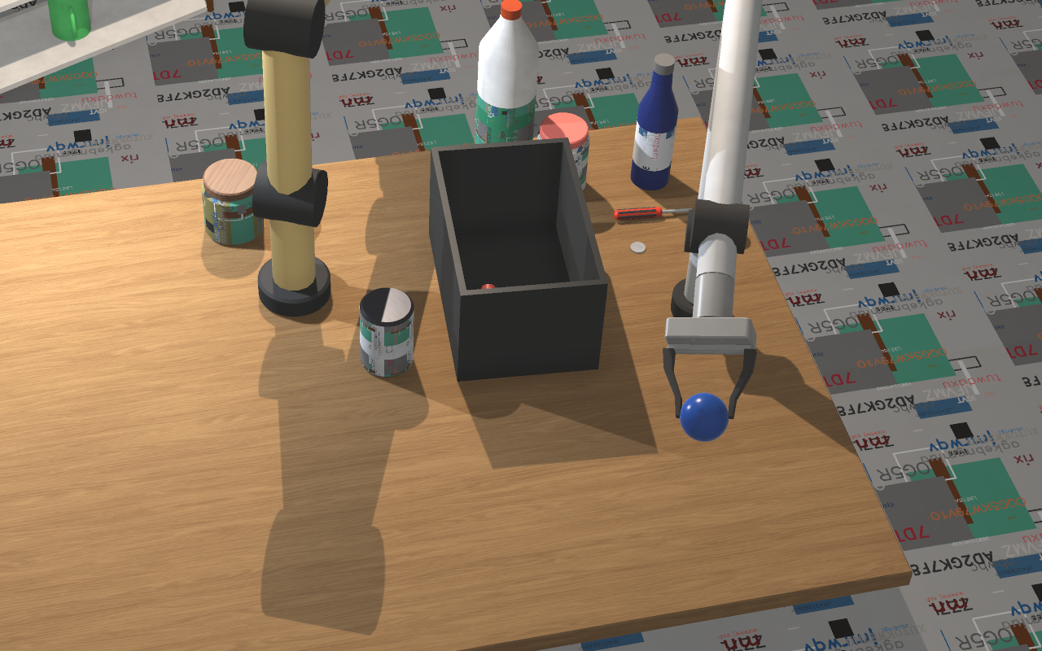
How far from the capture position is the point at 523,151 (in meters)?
2.93

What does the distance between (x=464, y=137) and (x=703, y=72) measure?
58.8 cm

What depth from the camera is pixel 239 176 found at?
2.94 metres

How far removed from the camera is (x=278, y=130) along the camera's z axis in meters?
2.67

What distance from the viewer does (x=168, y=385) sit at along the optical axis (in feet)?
9.16

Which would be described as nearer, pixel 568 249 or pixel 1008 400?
pixel 568 249

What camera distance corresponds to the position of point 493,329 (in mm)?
2759

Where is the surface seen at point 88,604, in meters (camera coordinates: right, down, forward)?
(-0.539, 0.347, 2.533)

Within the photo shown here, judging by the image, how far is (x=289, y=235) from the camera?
2803 mm

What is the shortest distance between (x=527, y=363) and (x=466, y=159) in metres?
0.32

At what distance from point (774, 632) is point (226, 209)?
1.25m

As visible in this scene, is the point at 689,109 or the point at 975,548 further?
the point at 689,109

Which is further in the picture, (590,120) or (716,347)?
(590,120)

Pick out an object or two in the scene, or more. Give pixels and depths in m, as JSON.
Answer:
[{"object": "screwdriver", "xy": [643, 212], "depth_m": 3.061}, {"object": "can", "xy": [387, 332], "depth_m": 2.752}]

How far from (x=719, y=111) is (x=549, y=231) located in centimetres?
58.3

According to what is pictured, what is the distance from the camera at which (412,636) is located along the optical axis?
2.52 m

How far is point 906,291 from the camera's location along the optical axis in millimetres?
4109

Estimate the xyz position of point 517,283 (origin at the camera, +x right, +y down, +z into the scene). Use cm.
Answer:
(-0.5, -6.1, 295.8)
